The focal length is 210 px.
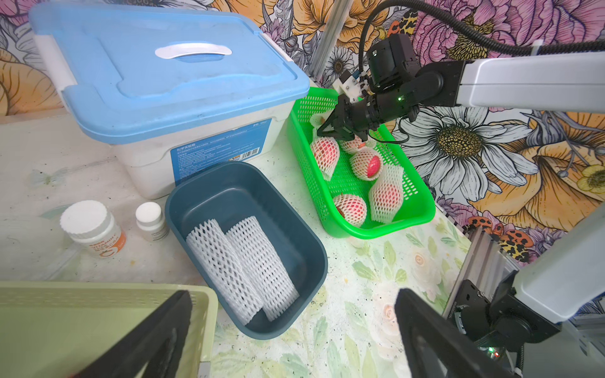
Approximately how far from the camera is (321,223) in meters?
0.445

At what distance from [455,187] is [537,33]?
0.359 meters

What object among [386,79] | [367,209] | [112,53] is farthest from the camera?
[367,209]

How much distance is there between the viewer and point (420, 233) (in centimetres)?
52.4

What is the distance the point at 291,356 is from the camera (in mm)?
302

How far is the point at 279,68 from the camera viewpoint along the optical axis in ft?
1.238

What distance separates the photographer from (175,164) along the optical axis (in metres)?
0.318

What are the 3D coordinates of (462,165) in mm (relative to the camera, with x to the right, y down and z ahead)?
(471, -45, 600)

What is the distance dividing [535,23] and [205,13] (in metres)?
0.650

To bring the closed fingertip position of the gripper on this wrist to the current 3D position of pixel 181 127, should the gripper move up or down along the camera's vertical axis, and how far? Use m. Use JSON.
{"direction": "up", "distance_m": 0.112}

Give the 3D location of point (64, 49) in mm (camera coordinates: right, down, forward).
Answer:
(-268, -145, 245)

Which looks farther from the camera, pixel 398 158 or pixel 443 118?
pixel 443 118

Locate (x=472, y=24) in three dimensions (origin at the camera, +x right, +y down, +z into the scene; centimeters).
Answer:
(40.9, -34.5, 49.2)

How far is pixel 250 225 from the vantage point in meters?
0.347

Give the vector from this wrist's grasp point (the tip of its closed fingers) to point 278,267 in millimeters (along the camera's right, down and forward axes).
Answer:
(-28, 72, 233)

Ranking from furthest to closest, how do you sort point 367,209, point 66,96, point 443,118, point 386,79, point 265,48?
point 443,118 > point 367,209 > point 265,48 > point 386,79 > point 66,96

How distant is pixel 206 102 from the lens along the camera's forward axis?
270 mm

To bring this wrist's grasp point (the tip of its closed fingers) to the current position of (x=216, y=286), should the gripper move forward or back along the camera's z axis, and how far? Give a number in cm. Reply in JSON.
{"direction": "forward", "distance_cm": 18.7}

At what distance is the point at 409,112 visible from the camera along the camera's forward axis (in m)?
0.355

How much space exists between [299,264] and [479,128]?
563mm

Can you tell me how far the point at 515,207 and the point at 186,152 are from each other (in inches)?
30.37

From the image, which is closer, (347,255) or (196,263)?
(196,263)

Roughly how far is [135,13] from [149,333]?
428mm

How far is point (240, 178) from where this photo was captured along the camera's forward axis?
1.321 ft

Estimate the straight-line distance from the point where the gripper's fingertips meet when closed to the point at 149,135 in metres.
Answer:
0.232

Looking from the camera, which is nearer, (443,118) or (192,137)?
(192,137)

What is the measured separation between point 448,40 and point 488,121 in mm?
215
